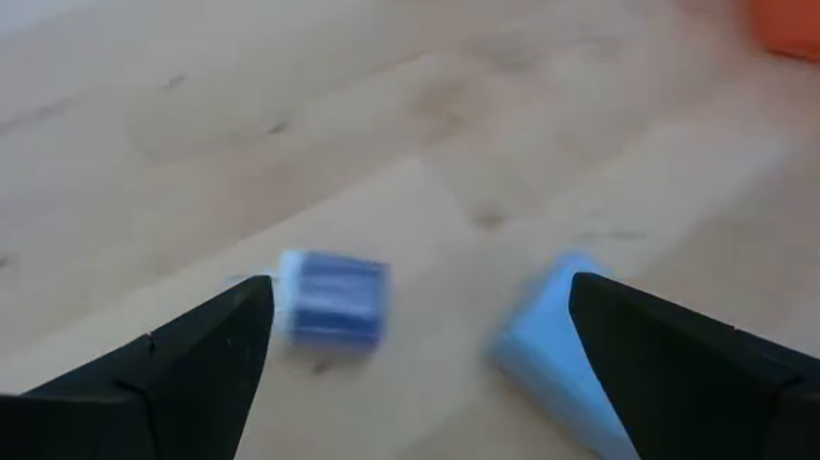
If the image were cropped to keep only x < width / 2, would the pale blue cube at pixel 554,340 be cut out?
=> yes
From the camera's view, does putting your hand on the right side of the small purple-and-white cube at pixel 333,301 and pushing move the small purple-and-white cube at pixel 333,301 toward the pale blue cube at pixel 554,340?
=> no
